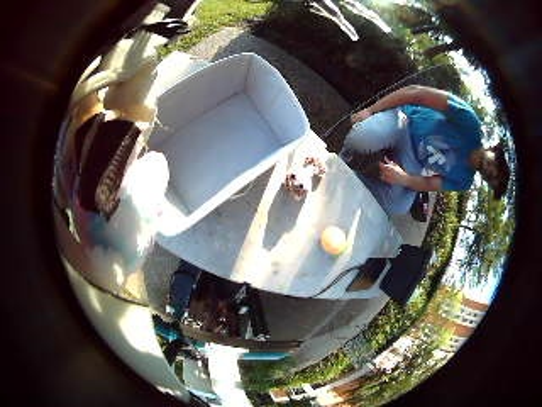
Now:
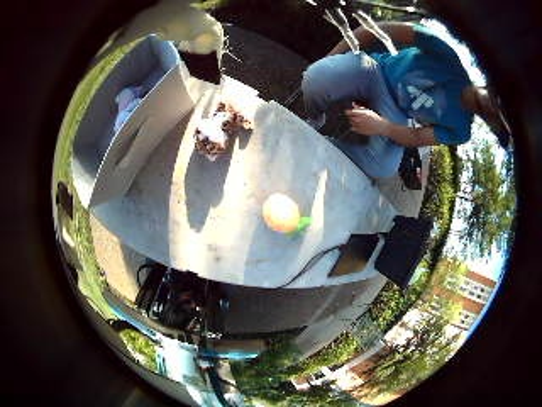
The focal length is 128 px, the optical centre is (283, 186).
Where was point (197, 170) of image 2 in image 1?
[280, 204]
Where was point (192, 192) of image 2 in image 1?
[272, 220]
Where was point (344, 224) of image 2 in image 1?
[365, 250]
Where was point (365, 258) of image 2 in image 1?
[374, 278]
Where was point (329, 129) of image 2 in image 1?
[353, 163]
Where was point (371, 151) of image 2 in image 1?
[391, 193]
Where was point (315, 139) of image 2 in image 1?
[358, 186]
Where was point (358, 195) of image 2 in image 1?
[377, 228]
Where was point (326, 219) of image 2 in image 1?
[354, 245]
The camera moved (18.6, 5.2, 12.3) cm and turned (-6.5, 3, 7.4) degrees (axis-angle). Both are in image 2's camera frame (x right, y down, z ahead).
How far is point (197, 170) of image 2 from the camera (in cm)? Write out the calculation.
In image 1: (280, 204)
Lens distortion: too large to triangulate
Depth ≈ 27.8 cm
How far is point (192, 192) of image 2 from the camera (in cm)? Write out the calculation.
In image 1: (272, 220)
Lens distortion: too large to triangulate
Depth ≈ 28.0 cm
